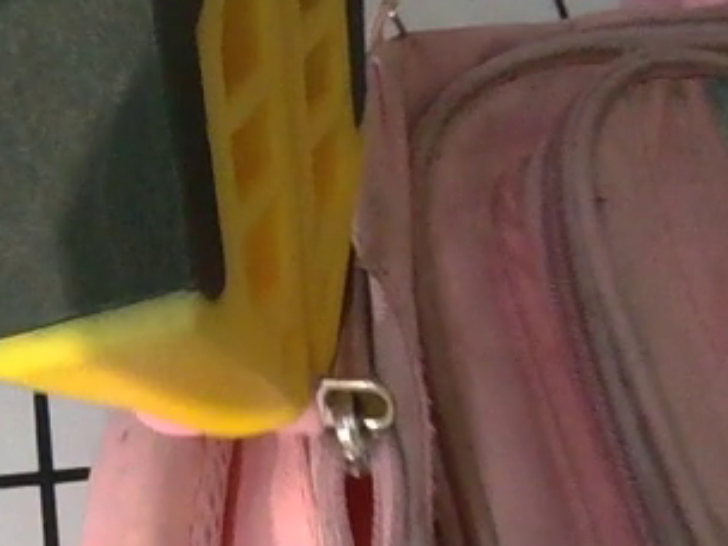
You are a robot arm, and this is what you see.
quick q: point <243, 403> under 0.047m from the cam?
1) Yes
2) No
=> 2
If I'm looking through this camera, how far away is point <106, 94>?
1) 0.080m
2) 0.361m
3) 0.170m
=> 1
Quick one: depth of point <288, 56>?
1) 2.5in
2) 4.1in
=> 2
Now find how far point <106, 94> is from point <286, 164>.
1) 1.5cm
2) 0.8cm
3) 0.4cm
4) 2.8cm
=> 4
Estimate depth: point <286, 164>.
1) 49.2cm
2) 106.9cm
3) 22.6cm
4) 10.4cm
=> 4
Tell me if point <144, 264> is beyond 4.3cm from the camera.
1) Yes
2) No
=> 1
